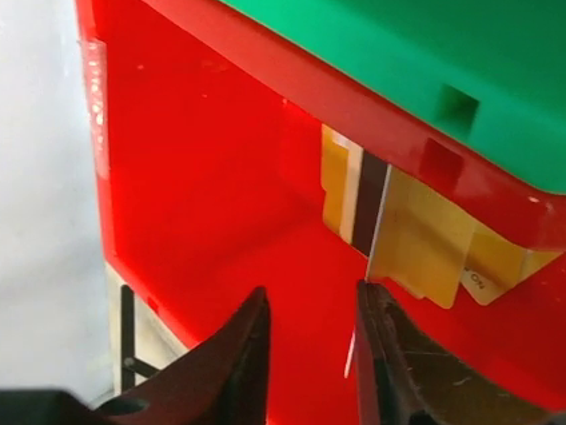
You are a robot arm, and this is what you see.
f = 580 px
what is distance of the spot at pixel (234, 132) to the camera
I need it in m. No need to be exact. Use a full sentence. The spot at pixel (234, 132) has a depth from the camera of 0.21 m.
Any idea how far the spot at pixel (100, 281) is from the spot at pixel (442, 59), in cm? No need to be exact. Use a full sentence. The spot at pixel (100, 281) and the spot at pixel (442, 59) sit about 50 cm from each other.
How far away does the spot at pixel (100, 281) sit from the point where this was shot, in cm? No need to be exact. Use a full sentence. The range from the camera to the spot at pixel (100, 281) is 53 cm.
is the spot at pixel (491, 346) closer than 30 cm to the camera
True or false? true
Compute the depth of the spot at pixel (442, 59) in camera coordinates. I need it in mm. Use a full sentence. From where the picture was taken, the spot at pixel (442, 59) is about 79 mm away.
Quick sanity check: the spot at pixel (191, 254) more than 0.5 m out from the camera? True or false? false
